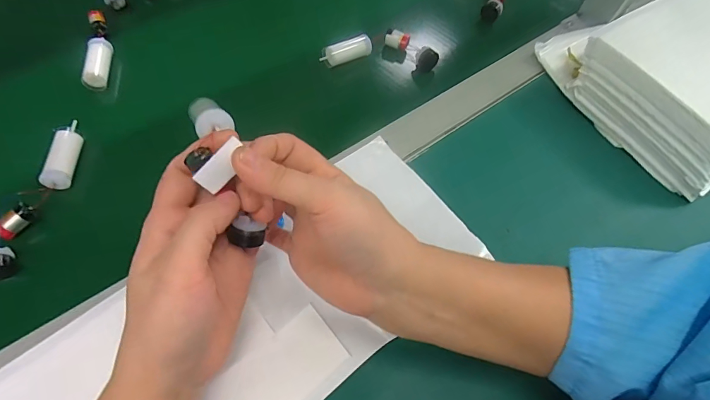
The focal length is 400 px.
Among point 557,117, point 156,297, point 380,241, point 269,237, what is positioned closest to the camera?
point 156,297

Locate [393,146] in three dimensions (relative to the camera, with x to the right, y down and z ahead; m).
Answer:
(0.036, -0.050, 0.375)

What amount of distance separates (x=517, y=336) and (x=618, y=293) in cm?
6.2

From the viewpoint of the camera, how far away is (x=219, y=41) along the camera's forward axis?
1.715 ft

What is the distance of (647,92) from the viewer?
35.9cm

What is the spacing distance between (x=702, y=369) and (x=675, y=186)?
228 millimetres

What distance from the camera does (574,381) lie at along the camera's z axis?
0.232 m

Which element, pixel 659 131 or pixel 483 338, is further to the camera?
pixel 659 131

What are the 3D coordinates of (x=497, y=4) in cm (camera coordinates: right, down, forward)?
(16.8, -22.9, 46.6)

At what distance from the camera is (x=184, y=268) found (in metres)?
0.189

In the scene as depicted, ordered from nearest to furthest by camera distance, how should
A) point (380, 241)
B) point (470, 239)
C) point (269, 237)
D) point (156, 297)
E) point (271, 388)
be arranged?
point (156, 297), point (380, 241), point (271, 388), point (269, 237), point (470, 239)

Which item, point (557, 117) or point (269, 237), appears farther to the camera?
point (557, 117)

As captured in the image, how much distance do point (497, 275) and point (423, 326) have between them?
0.050 metres

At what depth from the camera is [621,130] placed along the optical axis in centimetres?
38.5

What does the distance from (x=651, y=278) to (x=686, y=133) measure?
7.77 inches

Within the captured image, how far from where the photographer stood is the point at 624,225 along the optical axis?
38.7 cm

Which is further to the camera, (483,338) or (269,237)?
(269,237)

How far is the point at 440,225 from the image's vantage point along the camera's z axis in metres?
0.343

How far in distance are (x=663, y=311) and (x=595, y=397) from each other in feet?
0.204

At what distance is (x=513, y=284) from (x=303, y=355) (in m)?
0.139

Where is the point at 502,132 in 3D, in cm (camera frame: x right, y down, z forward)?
(16.0, -7.3, 43.2)

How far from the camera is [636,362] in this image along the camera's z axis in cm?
21.6

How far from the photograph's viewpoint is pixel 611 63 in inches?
14.71
